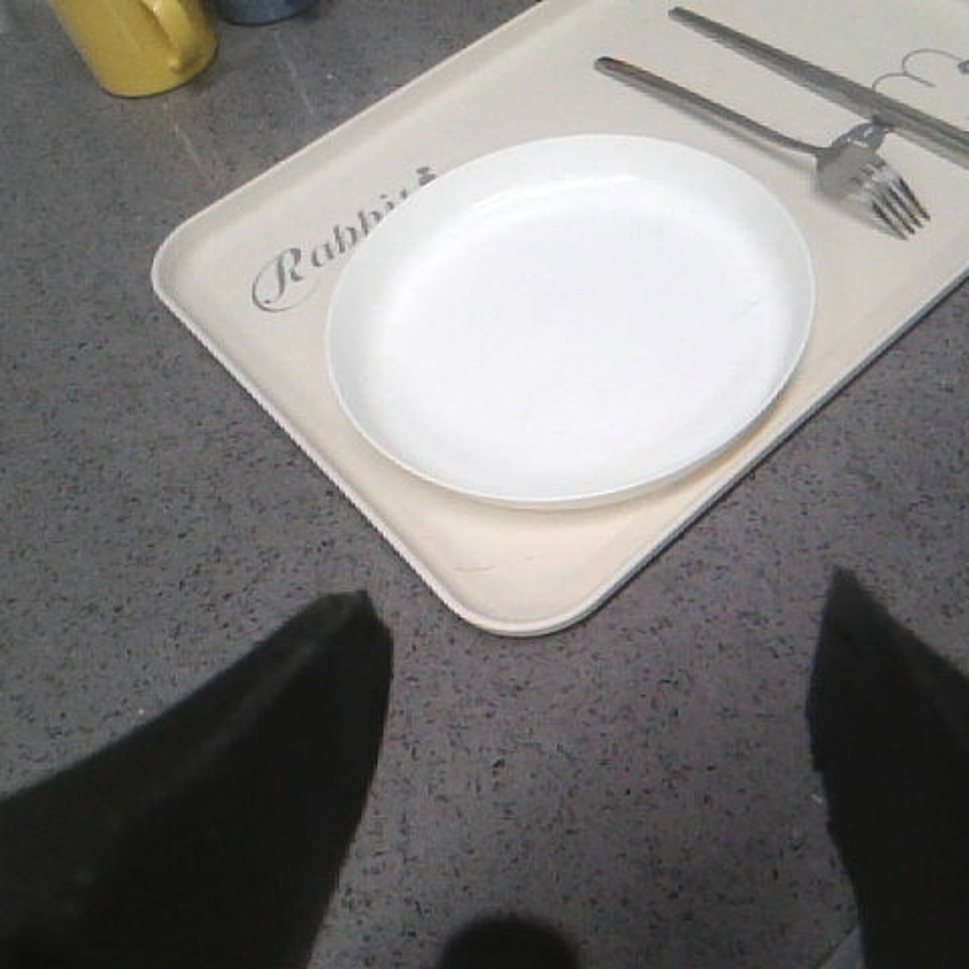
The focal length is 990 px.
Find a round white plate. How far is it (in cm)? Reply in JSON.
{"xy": [582, 311], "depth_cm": 38.7}
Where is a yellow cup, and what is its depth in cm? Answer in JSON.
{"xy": [142, 49], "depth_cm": 50.1}
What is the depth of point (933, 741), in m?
0.087
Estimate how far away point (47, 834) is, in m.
0.068
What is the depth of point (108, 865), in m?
0.066
